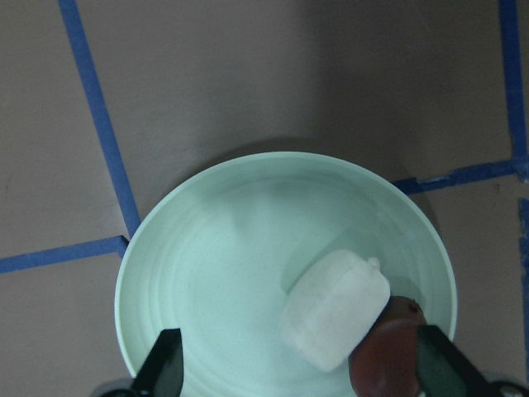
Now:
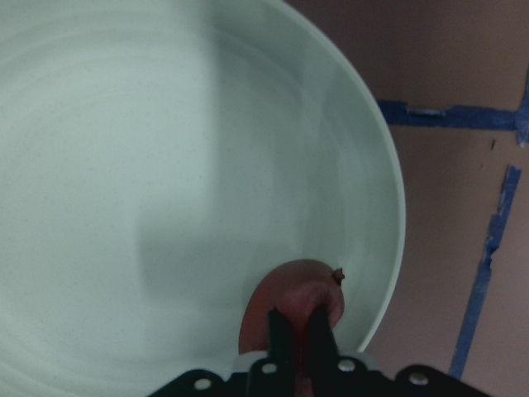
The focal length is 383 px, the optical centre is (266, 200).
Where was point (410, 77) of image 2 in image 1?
[413, 161]
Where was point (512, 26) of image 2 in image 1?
[483, 105]
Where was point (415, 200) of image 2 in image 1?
[446, 241]
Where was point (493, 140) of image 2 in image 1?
[498, 184]
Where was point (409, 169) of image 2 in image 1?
[433, 220]
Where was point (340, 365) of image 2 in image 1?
on the gripper
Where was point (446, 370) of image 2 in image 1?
[524, 369]
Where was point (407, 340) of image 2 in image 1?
[476, 348]
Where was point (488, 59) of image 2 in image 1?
[471, 132]
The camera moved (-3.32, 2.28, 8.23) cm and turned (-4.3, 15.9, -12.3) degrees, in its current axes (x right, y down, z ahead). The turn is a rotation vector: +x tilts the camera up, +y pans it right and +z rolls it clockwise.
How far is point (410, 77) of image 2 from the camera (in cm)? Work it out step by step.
Same point in image 1: (413, 161)
Lens distortion: small
Without the rotation = (413, 161) rotated by (4.3, -15.9, 12.3) degrees = (309, 155)
Parallax in x = 309 − 410 = -101 px
Pixels from centre = 309 − 266 = 43 px
Depth = (focal length × move right − pixels from centre × move ahead) ÷ parallax = (383 × (-3.32) − 43 × 8.23) ÷ (-101) = (-1271.56 − 353.89) ÷ (-101) = -1625.45 ÷ (-101) = 16.1 cm
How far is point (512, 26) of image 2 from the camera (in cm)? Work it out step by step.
Same point in image 1: (483, 105)
Lens distortion: small
Without the rotation = (483, 105) rotated by (4.3, -15.9, 12.3) degrees = (378, 120)
Parallax in x = 378 − 512 = -134 px
Pixels from centre = 378 − 266 = 112 px
Depth = (focal length × move right − pixels from centre × move ahead) ÷ parallax = (383 × (-3.32) − 112 × 8.23) ÷ (-134) = (-1271.56 − 921.76) ÷ (-134) = -2193.32 ÷ (-134) = 16.4 cm
